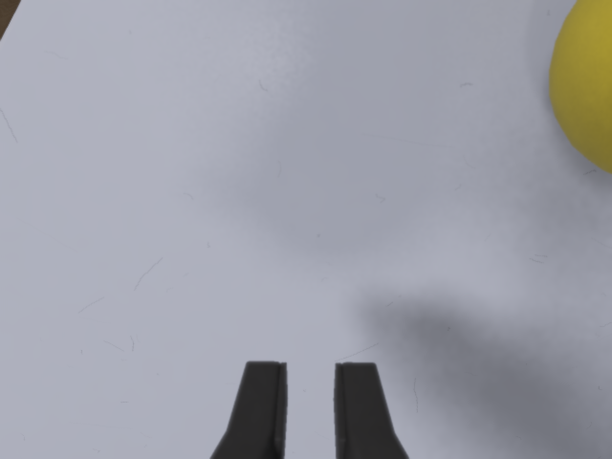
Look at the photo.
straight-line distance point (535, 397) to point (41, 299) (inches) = 9.8
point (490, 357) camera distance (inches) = 8.6
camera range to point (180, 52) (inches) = 5.8
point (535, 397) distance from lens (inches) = 9.1
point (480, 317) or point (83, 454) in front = point (480, 317)
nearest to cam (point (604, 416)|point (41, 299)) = point (41, 299)
